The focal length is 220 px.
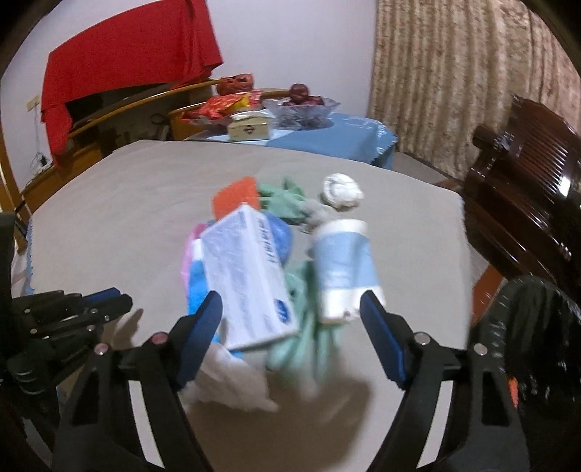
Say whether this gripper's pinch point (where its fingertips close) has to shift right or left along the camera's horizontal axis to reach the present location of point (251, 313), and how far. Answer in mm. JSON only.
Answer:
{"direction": "left", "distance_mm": 28}

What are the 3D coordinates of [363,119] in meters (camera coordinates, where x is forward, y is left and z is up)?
(0.827, -0.312, 0.511)

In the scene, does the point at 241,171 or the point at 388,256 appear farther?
the point at 241,171

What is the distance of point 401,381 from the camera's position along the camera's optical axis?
5.8cm

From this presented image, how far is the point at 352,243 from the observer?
16.2 centimetres

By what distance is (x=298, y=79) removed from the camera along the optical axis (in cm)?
160.0

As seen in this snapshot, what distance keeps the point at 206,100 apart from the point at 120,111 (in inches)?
24.34

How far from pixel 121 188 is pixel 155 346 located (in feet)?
1.766

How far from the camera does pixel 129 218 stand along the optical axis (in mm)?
322

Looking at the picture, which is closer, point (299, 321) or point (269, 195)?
point (299, 321)

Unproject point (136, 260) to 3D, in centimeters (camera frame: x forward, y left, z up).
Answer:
(24.7, 20.9, -3.1)

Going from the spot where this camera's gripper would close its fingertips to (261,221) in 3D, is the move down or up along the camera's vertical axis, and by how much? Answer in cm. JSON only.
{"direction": "up", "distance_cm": 5.0}

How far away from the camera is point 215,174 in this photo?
1.380ft

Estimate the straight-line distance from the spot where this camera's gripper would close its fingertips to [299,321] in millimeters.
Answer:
47

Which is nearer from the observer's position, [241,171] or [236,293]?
[236,293]

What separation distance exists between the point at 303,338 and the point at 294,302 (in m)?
0.035

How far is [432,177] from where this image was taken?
1.551 metres

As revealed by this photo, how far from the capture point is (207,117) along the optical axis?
0.575 m

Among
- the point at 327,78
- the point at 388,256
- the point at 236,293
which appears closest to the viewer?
the point at 236,293

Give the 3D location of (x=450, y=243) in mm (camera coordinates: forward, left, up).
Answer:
(264, -233, -7)

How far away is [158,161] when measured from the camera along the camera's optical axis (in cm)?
52.6

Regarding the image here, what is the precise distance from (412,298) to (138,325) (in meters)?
0.288

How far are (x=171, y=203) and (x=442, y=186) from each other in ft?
5.981

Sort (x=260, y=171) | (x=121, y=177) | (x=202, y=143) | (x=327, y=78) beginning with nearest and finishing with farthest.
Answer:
(x=260, y=171)
(x=121, y=177)
(x=202, y=143)
(x=327, y=78)

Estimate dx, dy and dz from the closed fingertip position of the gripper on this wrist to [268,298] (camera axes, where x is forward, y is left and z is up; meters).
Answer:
(0.017, 0.016, -0.004)

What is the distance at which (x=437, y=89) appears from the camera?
4.340 feet

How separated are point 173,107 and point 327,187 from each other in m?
1.319
